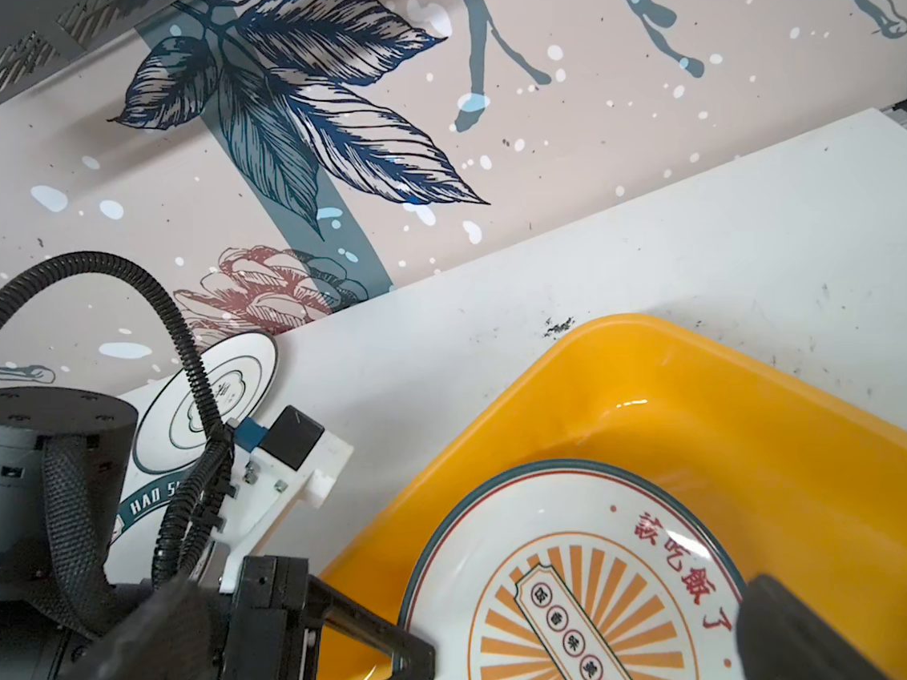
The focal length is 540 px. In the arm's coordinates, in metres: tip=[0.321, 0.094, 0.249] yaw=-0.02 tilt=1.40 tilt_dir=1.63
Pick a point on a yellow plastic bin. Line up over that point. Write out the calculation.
Yellow plastic bin: at (888, 533)
Where the gripper would land: below the picture
Gap right in the picture ≈ 0.127 m
Gap up in the picture ≈ 0.103 m
Picture right, in the arm's axes = (cos(yaw), sin(yaw)) = (cos(-0.02), sin(-0.02)) = (1.000, -0.020)
Picture up, in the arm's axes = (-sin(yaw), cos(yaw)) = (0.020, 1.000)
Move = gap right × picture right + gap up × picture up = 0.127 × (1.000, -0.020) + 0.103 × (0.020, 1.000) = (0.129, 0.100) m
Goal = tip + move = (0.321, 0.094) + (0.129, 0.100) = (0.450, 0.194) m
Distance to move = √(0.129² + 0.100²) = 0.163 m
Lined up to begin with (within 0.02 m)? 0.163 ≥ 0.02, so no
